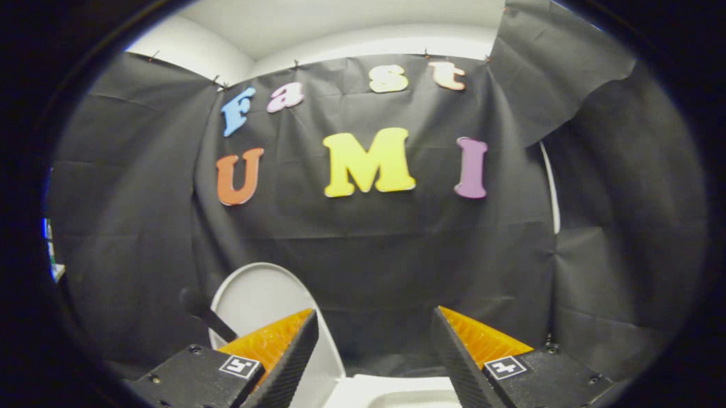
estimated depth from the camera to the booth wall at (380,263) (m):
0.96
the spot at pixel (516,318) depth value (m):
0.73
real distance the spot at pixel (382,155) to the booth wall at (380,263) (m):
0.55
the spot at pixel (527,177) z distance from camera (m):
0.79
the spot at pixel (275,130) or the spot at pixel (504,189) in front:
spot at pixel (504,189)
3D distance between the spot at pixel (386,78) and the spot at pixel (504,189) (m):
0.90
